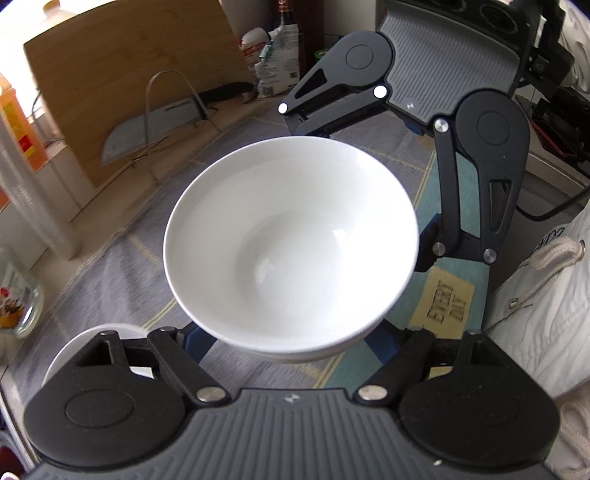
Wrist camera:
depth offset the patterned cloth near (111, 281) relative to the spot at pixel (326, 147) ... 0.114 m
the cleaver near (155, 129) camera depth ... 0.321 m
camera-to-wooden board near (129, 81) distance ... 0.276 m
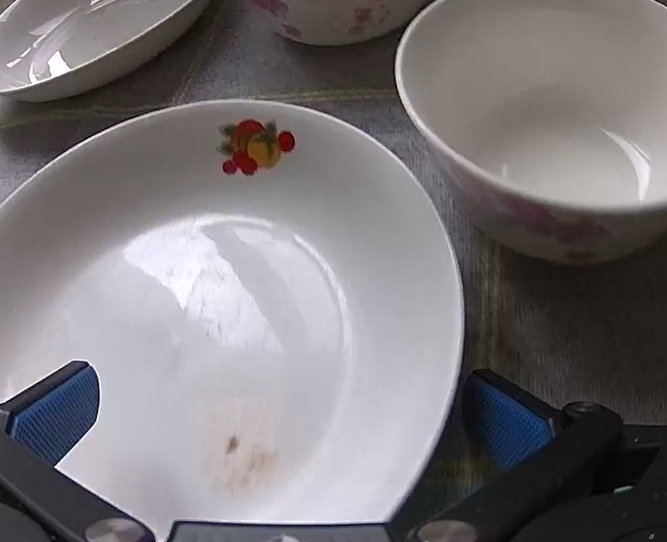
the grey cloth near (644, 326) camera depth ... 0.157 m
camera-to-spot at pixel (557, 480) distance ... 0.071 m
